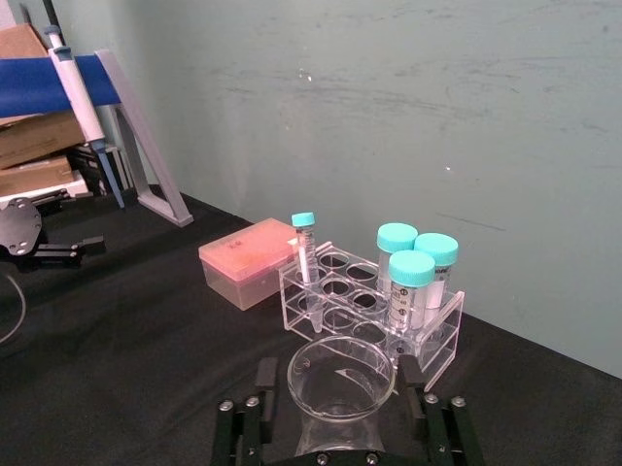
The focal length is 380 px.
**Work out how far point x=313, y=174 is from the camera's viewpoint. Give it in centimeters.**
89.8 cm

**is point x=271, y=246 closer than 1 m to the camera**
yes

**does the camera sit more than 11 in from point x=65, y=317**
yes

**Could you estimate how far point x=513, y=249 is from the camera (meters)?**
0.633 m

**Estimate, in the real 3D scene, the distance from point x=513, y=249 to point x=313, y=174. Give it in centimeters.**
45.5 cm

